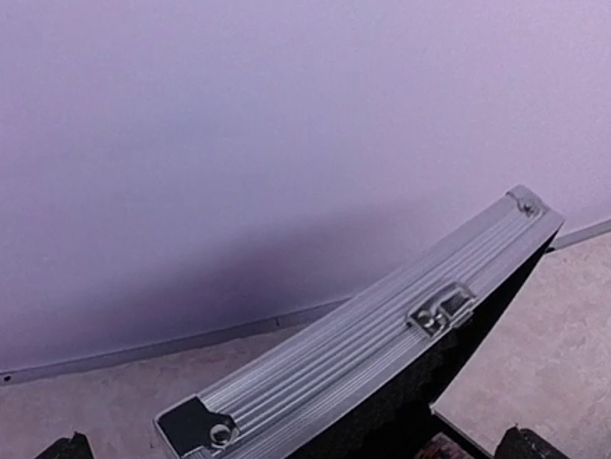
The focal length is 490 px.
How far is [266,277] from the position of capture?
1.537ft

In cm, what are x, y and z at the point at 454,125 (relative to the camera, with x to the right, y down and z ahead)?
(14.2, -9.9, 44.5)

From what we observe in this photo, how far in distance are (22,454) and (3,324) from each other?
4.80 inches

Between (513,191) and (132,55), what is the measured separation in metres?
0.255

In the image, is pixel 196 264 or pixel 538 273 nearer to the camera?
pixel 196 264

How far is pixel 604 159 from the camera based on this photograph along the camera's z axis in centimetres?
57.6

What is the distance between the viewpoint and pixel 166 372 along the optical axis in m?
0.421

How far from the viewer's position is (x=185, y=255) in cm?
41.9

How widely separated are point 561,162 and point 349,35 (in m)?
0.344

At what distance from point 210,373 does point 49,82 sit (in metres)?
0.282

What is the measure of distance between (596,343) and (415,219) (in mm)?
246

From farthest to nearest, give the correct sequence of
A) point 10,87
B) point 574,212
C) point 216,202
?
point 574,212 > point 216,202 > point 10,87

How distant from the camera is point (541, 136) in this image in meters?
0.499

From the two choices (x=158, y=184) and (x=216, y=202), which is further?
(x=216, y=202)

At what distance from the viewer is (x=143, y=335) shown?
0.455 metres

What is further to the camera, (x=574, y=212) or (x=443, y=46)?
(x=574, y=212)

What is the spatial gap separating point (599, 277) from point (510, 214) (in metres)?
0.433

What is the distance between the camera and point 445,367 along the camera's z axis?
29.9 centimetres

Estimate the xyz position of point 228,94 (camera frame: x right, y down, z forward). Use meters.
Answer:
(-0.056, -0.100, 0.349)

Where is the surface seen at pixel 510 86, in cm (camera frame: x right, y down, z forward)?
(20.5, -14.1, 44.3)

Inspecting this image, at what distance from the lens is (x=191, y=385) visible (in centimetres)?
41.2

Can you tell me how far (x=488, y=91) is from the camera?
0.437 meters

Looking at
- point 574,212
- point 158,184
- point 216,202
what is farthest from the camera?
point 574,212
